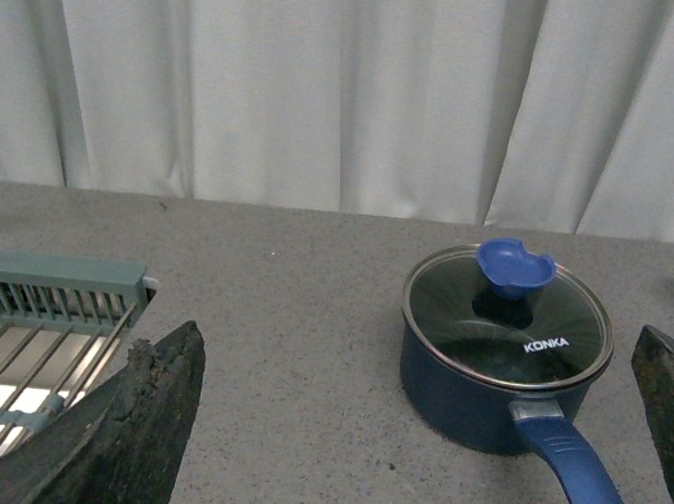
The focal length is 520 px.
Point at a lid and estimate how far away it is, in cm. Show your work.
Location: (546, 345)
Opposite edges: (404, 296), (610, 344)
Size in pixels = sqrt((610 - 404)**2 + (344 - 296)**2) = 212 px
Physical size ~ 16.5 cm
Depth = focal length * physical size / size in pixels = 520 * 16.5 / 212 = 40.5 cm
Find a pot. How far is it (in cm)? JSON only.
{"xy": [515, 378], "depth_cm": 36.0}
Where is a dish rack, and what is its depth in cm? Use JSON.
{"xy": [40, 319], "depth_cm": 60.1}
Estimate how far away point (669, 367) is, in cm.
8.7
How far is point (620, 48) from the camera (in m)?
0.58
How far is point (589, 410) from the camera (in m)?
0.46
